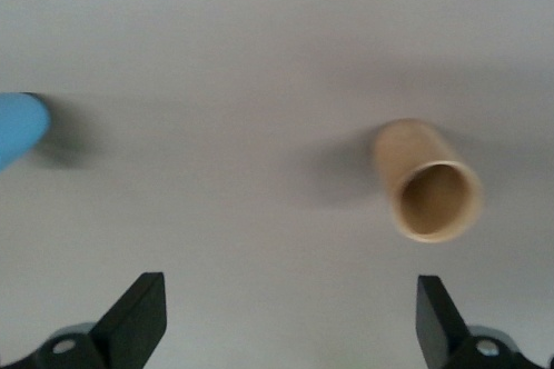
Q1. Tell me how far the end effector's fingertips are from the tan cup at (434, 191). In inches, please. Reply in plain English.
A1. The tan cup at (434, 191) is located 13.0 in from the end effector's fingertips.

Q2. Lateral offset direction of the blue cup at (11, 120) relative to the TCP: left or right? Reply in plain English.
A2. In the photo, the blue cup at (11, 120) is found to the left of the gripper.

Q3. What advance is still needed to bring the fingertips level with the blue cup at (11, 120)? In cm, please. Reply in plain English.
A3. The along-axis distance from the fingertips to the blue cup at (11, 120) works out to 26.1 cm.

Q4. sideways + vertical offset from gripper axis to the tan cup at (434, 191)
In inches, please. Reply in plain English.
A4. To line the gripper up with the tan cup at (434, 191) in its own frame, it should move 5.2 in right and 1.8 in down.

